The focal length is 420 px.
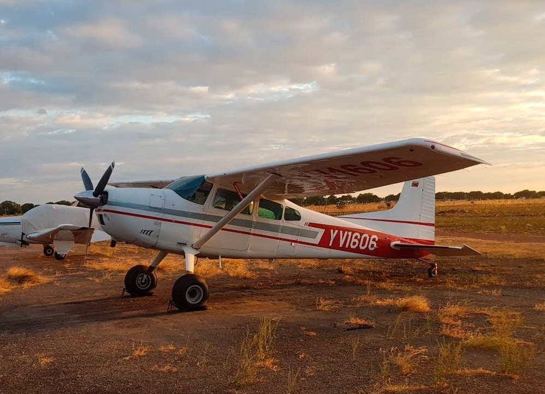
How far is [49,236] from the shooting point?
51.2 feet

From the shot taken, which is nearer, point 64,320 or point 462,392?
point 462,392

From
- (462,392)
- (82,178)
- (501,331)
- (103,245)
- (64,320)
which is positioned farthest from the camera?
(103,245)

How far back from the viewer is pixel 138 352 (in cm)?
488

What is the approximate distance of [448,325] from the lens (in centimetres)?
605

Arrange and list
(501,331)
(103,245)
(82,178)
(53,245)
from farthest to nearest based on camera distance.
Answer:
(103,245) → (53,245) → (82,178) → (501,331)

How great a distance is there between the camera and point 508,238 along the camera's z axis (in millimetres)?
21750

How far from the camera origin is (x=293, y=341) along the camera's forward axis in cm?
540

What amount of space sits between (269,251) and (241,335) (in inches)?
133

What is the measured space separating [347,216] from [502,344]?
20.2 ft

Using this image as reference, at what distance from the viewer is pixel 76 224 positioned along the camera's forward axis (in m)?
17.2

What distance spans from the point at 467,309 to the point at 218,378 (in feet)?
16.1

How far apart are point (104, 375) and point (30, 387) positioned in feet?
2.10

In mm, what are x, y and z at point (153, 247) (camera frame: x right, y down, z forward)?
(-2274, 963, 7945)

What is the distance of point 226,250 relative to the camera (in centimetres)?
847

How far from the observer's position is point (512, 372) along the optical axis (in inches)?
161

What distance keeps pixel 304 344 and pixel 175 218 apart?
3808mm

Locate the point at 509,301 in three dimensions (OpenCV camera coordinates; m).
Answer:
(4.45, 1.96, 7.83)

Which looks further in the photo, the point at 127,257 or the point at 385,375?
the point at 127,257

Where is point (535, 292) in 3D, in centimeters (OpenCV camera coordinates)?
(548, 200, 869)

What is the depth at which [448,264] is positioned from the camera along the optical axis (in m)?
13.9

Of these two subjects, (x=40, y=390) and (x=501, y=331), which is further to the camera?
(x=501, y=331)

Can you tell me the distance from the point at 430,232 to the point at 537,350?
277 inches
